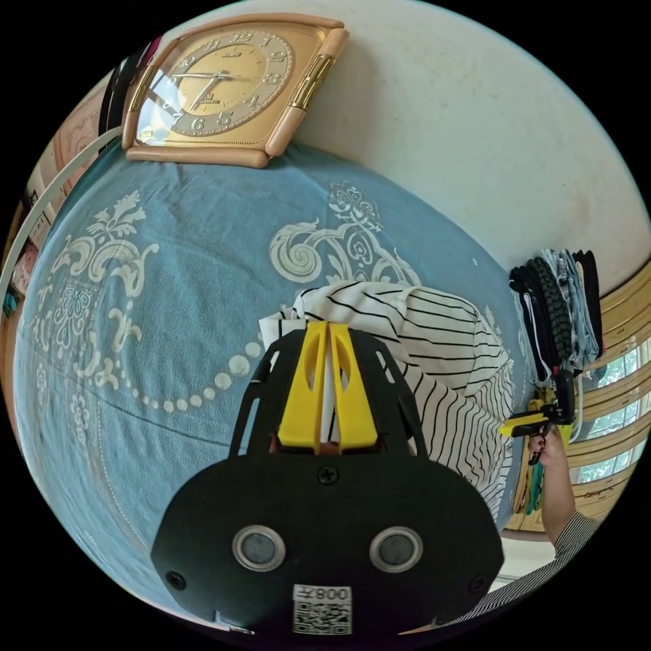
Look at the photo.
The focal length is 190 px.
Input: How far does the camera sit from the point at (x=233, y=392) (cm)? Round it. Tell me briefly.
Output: Somewhere near 16 centimeters.
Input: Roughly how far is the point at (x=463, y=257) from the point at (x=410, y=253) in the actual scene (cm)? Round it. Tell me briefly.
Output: Somewhere around 23 centimeters.
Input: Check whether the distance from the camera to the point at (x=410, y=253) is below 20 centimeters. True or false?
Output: false
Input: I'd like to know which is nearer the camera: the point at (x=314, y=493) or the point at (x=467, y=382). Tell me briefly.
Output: Closer: the point at (x=314, y=493)
